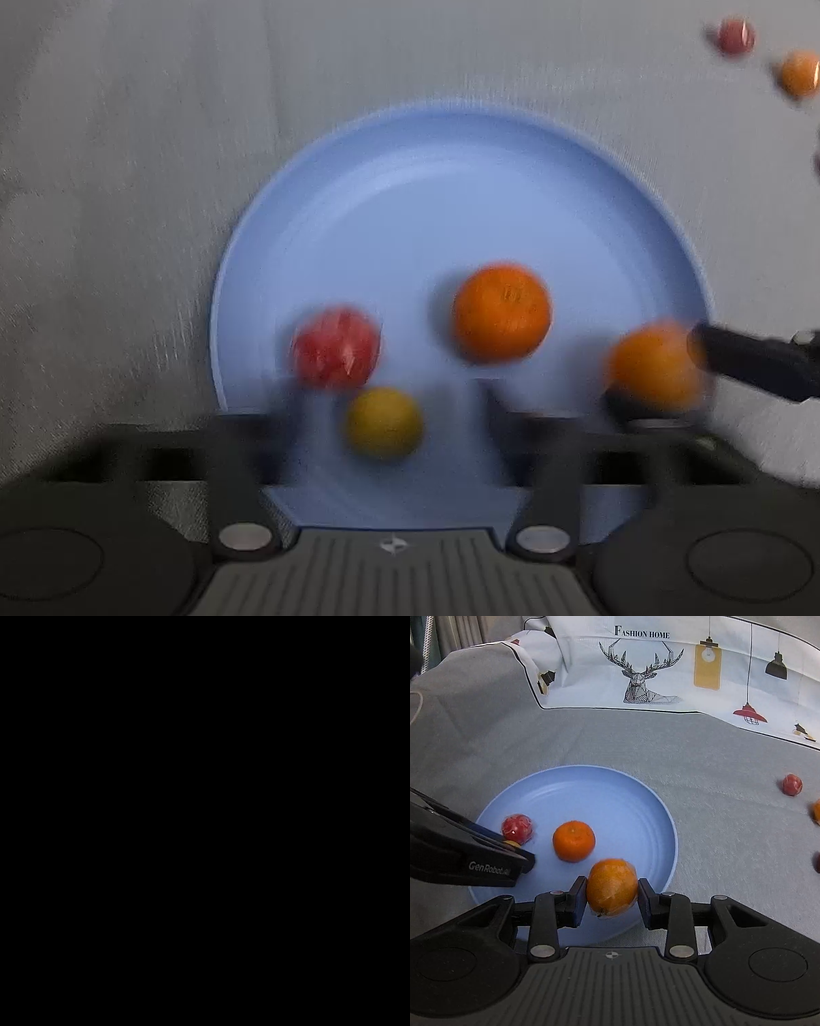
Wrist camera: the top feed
what depth is the small yellow fruit @ (385, 420) at Answer: 164 millimetres
Let me know whether the small yellow fruit @ (385, 420) exceeds 10 millimetres in width. Answer: yes
